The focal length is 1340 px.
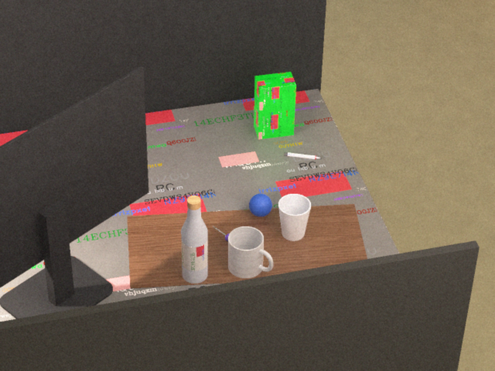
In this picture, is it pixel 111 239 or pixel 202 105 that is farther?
pixel 202 105

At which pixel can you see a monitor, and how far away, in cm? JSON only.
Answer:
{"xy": [69, 195], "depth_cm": 290.1}

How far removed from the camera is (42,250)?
9.582 feet

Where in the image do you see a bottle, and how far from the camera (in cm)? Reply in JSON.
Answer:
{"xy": [194, 243], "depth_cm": 300.4}

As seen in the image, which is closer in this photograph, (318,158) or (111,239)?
(111,239)

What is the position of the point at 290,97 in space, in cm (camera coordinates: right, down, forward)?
(11.0, -22.5, 342.5)

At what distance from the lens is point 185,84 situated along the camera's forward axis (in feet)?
11.660

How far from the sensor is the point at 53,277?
9.693 ft

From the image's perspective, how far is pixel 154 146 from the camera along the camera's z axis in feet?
11.368

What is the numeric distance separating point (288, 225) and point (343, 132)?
1.774m

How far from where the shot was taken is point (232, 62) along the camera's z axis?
3.547 m

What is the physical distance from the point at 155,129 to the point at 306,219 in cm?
57.1

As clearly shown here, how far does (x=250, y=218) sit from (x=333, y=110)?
179.7 cm

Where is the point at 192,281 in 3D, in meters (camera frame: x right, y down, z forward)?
(-0.126, 0.222, 3.082)

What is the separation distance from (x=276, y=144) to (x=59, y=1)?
66.7cm

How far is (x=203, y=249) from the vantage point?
3027 mm

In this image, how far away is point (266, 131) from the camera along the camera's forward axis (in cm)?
348.1

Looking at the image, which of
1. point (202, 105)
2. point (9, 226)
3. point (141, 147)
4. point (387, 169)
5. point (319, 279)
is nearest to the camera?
point (319, 279)

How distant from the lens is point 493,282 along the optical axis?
14.158ft
